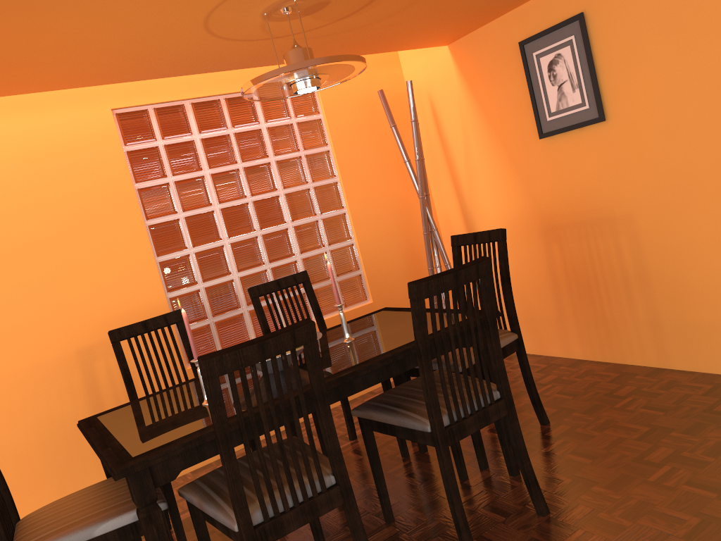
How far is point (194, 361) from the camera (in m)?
1.797
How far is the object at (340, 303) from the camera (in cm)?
216.3
